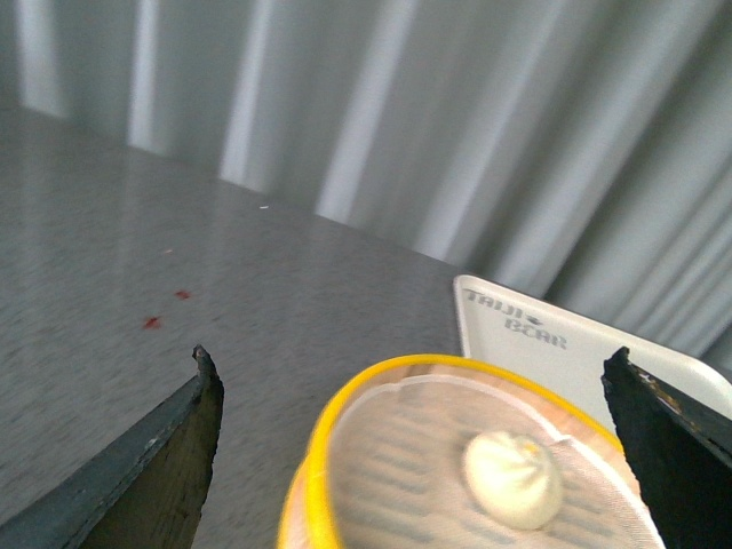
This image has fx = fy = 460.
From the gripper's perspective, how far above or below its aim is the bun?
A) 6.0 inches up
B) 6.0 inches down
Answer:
B)
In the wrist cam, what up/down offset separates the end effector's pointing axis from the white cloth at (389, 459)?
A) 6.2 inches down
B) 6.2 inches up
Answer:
A)
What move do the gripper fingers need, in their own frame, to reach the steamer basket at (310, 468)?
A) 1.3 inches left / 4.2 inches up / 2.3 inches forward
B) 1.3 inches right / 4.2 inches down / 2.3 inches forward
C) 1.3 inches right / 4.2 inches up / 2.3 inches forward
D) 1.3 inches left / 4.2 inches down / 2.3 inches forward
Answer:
D)
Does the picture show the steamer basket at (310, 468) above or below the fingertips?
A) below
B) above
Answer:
A)
